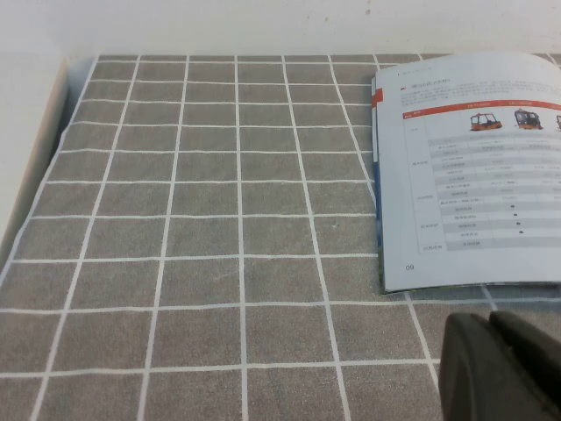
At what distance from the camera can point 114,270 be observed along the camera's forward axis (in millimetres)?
314

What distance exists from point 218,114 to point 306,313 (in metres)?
0.226

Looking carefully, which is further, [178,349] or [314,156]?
[314,156]

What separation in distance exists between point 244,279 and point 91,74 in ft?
0.981

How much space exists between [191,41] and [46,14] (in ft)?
0.443

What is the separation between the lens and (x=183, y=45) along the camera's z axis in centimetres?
53.4

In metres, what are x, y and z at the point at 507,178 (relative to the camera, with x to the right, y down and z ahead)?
(0.153, -0.026, 0.355)

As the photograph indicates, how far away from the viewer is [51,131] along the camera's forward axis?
0.449m

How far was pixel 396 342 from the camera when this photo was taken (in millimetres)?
284

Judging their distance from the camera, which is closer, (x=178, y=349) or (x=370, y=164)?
(x=178, y=349)

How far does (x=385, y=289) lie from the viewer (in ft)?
1.023

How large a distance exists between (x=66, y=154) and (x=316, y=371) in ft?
0.840

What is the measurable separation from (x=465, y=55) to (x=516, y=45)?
0.419ft

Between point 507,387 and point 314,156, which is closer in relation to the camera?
point 507,387

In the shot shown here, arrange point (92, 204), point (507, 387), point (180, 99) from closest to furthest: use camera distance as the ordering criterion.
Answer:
1. point (507, 387)
2. point (92, 204)
3. point (180, 99)

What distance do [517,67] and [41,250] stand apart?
410 millimetres

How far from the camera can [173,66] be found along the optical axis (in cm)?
52.3

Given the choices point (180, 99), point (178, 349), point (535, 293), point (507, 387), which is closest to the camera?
point (507, 387)

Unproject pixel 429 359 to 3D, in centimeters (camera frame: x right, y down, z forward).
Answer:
(8.0, 7.4, 27.8)

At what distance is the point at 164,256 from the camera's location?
1.065ft

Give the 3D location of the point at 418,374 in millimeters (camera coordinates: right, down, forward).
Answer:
(72, 80, 270)

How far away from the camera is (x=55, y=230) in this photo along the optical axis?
0.338 m

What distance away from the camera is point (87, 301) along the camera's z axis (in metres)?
0.296
